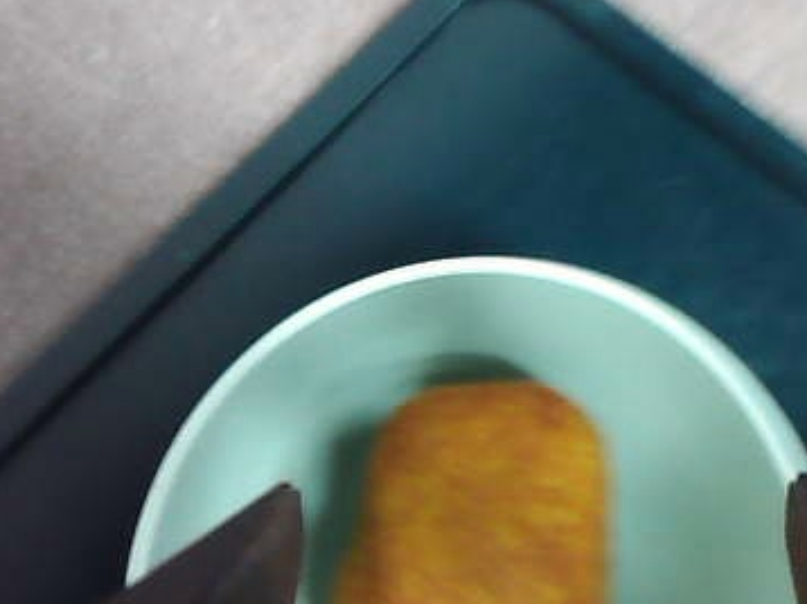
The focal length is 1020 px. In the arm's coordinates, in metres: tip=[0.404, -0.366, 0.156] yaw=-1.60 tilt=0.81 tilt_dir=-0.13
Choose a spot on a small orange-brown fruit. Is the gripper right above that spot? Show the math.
Small orange-brown fruit: at (472, 562)
Going straight down, the gripper lands at: (515, 592)
Error right in the picture ≈ -0.008 m
Error up in the picture ≈ 0.005 m
Picture right, in the arm's axes = (cos(yaw), sin(yaw)) = (cos(-1.60), sin(-1.60)) = (-0.029, -1.000)
Picture up, in the arm's axes = (-sin(yaw), cos(yaw)) = (1.000, -0.029)
Move = error right · picture right + error up · picture up = -0.008 · (-0.029, -1.000) + 0.005 · (1.000, -0.029) = (0.005, 0.008) m
Goal = tip + move = (0.404, -0.366) + (0.005, 0.008) = (0.409, -0.358) m
Distance to move = √(0.005² + 0.008²) = 0.009 m
Lined up (within 0.02 m)? 0.009 < 0.02, so yes
